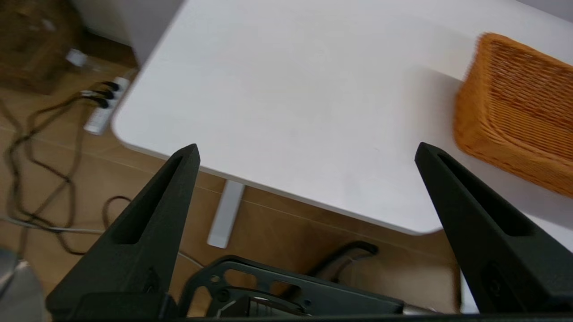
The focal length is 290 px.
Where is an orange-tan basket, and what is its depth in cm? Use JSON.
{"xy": [514, 99], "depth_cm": 46.6}
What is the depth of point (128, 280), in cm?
6.2
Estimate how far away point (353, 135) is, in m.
0.395
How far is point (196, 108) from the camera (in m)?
0.356
